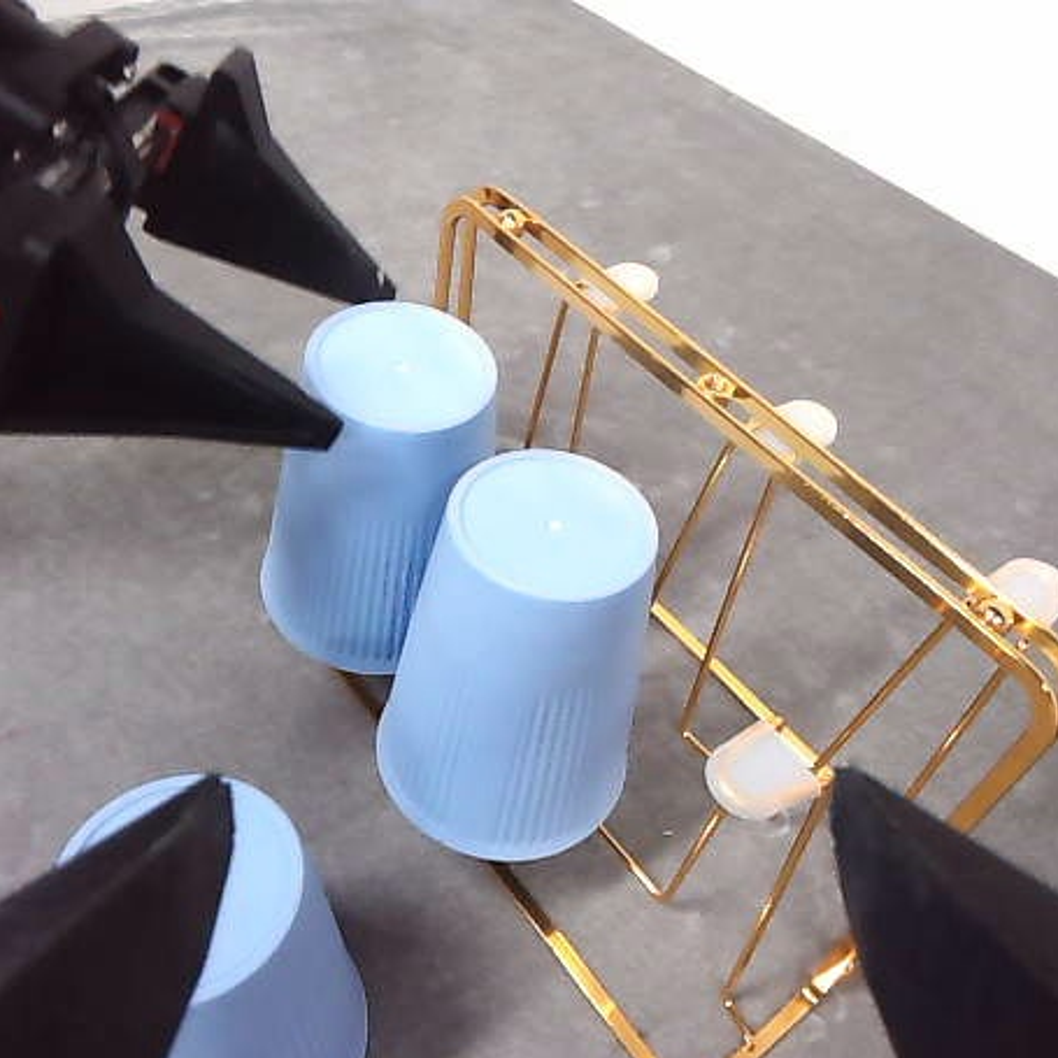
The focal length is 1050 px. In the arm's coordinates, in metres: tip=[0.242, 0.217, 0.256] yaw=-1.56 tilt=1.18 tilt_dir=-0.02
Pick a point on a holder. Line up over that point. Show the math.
Holder: pixel (889, 605)
Going straight down, the gripper lands: below the image
Offset right in the image ≈ 0.176 m
Offset up in the image ≈ 0.252 m
Image right, in the arm's axes = (cos(yaw), sin(yaw)) = (cos(-1.56), sin(-1.56)) = (0.011, -1.000)
Image up, in the arm's axes = (-sin(yaw), cos(yaw)) = (1.000, 0.011)
Move = offset right × image right + offset up × image up = 0.176 × (0.011, -1.000) + 0.252 × (1.000, 0.011) = (0.254, -0.173) m
New position = tip + move = (0.242, 0.217) + (0.254, -0.173) = (0.496, 0.044) m
Length of the move = √(0.254² + (-0.173)²) = 0.307 m
Already lined up (within 0.02 m)? 0.307 ≥ 0.02, so no
